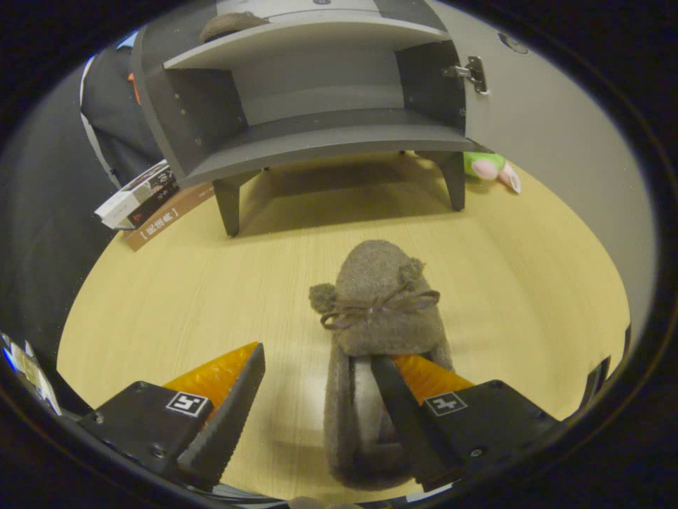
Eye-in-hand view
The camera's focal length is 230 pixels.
the wooden table @ (195,282) range from camera ... 25.5 cm
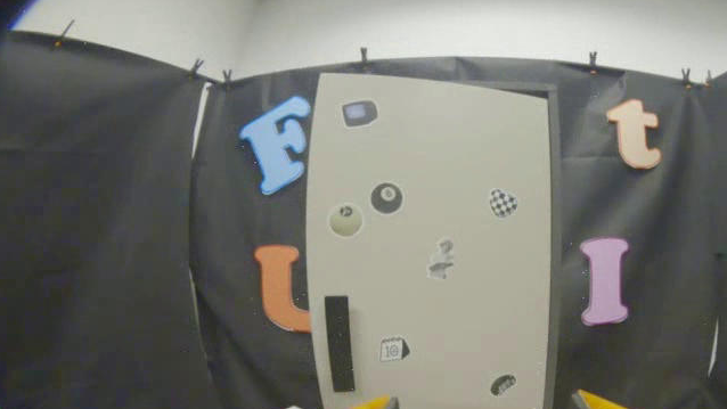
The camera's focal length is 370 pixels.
the shoe cabinet @ (434,297) range from camera ... 48.0 cm
